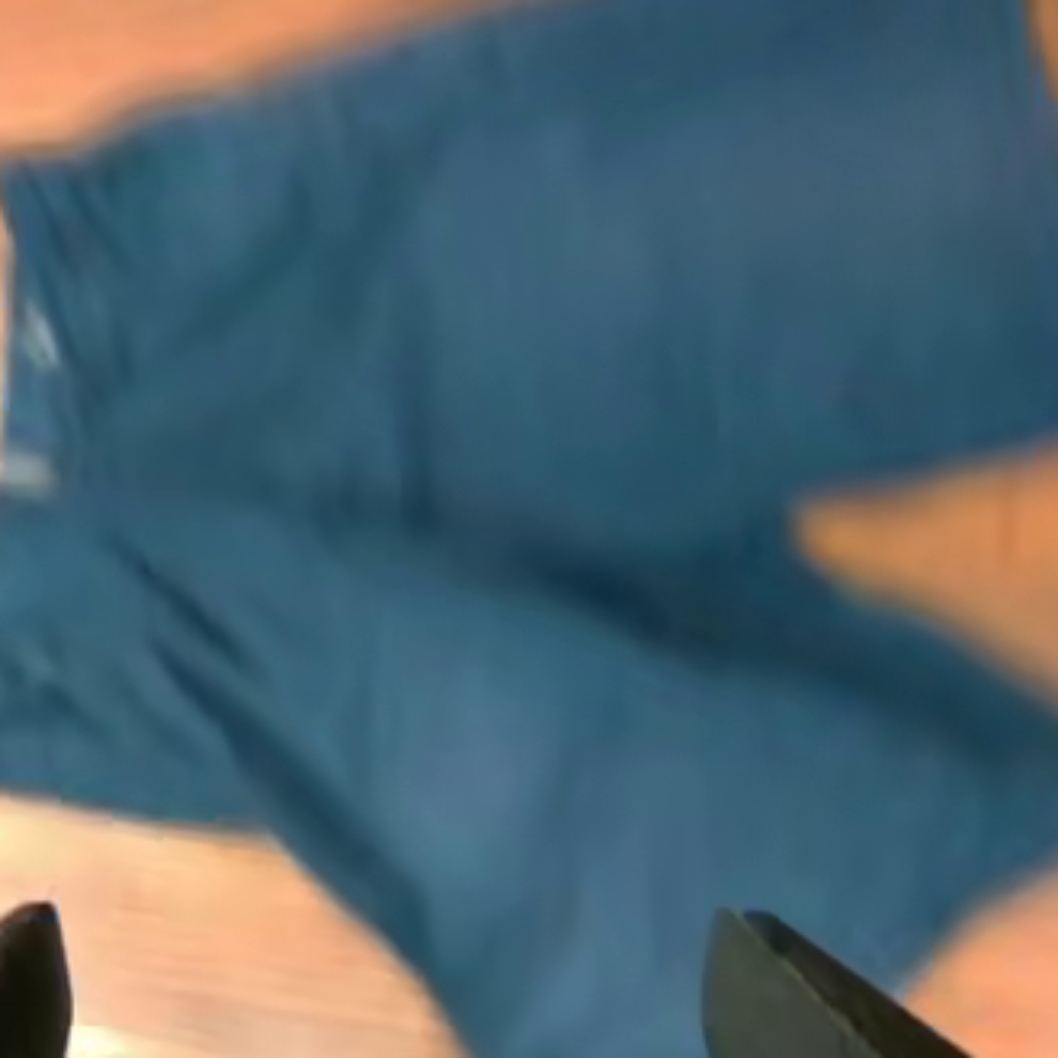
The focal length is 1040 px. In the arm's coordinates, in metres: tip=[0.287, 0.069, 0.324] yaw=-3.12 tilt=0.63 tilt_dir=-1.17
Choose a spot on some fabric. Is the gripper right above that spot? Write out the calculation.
Fabric: pixel (607, 274)
Where the gripper would land: (628, 792)
Error right in the picture ≈ -0.007 m
Error up in the picture ≈ 0.218 m
Picture right, in the arm's axes = (cos(yaw), sin(yaw)) = (cos(-3.12), sin(-3.12)) = (-1.000, -0.022)
Picture up, in the arm's axes = (-sin(yaw), cos(yaw)) = (0.022, -1.000)
Move = error right × picture right + error up × picture up = -0.007 × (-1.000, -0.022) + 0.218 × (0.022, -1.000) = (0.012, -0.218) m
Goal = tip + move = (0.287, 0.069) + (0.012, -0.218) = (0.299, -0.149) m
Length of the move = √(0.012² + (-0.218)²) = 0.218 m
Lined up (within 0.02 m)? 0.218 ≥ 0.02, so no
